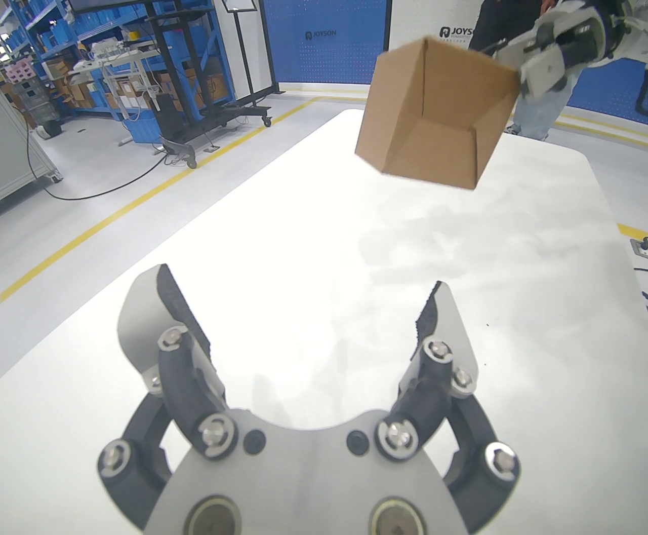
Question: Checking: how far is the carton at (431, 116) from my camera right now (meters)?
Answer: 0.159 meters

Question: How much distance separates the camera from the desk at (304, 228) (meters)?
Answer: 0.357 meters

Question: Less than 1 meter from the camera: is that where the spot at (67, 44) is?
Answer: Nope

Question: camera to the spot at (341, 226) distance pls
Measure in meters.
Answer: 0.355 meters

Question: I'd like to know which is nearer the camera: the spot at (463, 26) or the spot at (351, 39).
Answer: The spot at (463, 26)

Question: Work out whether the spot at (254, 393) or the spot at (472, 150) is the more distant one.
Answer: The spot at (254, 393)

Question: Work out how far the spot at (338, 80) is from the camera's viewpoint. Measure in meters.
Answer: 2.898 meters

